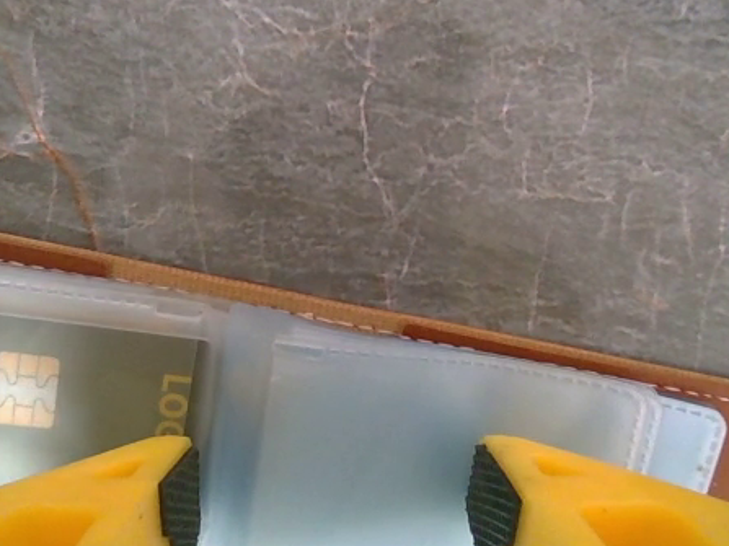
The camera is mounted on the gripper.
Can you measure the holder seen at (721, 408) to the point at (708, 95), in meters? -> ~0.046 m
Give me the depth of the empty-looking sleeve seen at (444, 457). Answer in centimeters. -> ~9.4 cm
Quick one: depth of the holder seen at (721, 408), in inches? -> ~3.8 in
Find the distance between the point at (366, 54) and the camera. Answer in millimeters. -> ~86 mm
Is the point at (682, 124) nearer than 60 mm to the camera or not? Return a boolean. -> false
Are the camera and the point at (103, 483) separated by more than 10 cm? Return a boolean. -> false
